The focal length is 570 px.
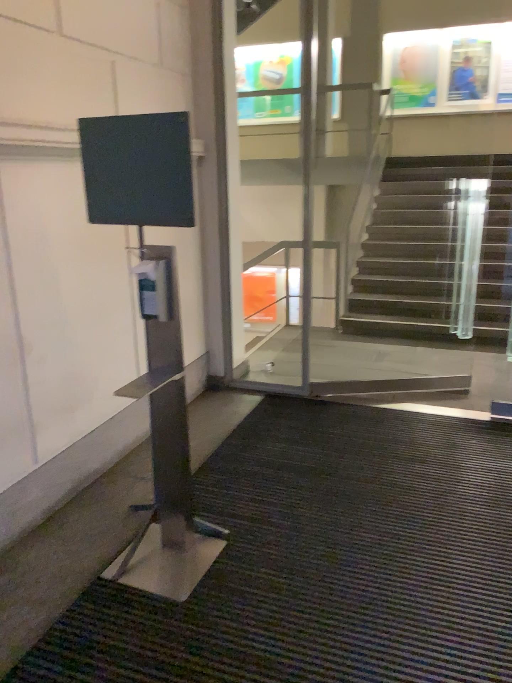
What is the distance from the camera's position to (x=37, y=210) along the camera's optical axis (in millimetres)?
2500

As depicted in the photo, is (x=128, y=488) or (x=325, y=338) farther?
(x=325, y=338)

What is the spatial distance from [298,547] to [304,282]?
6.60ft

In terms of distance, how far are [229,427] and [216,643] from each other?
1786 millimetres

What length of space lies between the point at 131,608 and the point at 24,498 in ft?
2.53

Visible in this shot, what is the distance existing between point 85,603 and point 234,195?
9.96 ft

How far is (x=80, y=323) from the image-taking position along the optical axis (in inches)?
113

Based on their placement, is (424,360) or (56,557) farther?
(424,360)

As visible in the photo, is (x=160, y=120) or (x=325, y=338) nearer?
(x=160, y=120)

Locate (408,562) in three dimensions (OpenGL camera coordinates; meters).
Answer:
(0.65, -0.97, -2.40)

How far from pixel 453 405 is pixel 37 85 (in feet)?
10.7

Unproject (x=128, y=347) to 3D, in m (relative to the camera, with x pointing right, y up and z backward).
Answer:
(-0.75, -0.08, -3.34)

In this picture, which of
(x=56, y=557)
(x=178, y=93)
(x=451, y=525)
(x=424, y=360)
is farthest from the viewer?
(x=424, y=360)

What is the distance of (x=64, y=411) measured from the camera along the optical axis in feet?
9.23

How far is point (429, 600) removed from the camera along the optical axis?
219 cm

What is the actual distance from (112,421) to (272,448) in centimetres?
96

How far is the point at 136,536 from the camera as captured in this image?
2.54 meters

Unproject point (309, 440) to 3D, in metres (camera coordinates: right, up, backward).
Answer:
(0.34, -0.66, -3.54)

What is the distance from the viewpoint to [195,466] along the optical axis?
126 inches

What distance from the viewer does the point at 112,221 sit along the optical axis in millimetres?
2234

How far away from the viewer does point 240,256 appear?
450 centimetres

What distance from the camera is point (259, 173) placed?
4.19 metres

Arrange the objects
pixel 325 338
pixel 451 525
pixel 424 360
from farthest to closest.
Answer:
pixel 325 338, pixel 424 360, pixel 451 525
